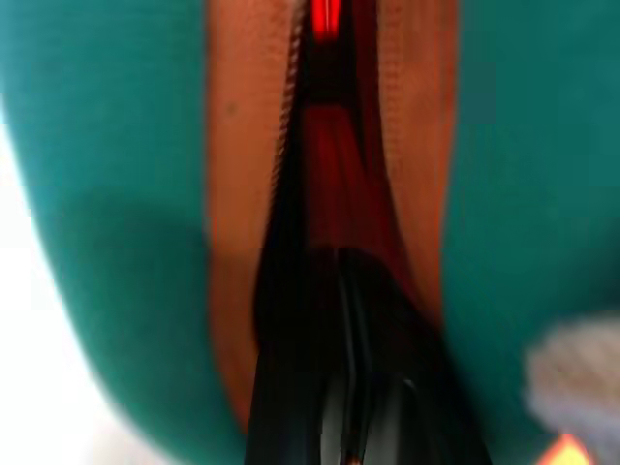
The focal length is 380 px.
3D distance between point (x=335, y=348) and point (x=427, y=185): 3.1 cm
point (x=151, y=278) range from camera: 6.3 cm
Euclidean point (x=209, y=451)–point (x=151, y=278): 4.0 cm
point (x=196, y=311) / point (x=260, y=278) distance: 1.3 cm
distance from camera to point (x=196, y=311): 6.6 cm
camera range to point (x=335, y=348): 6.2 cm
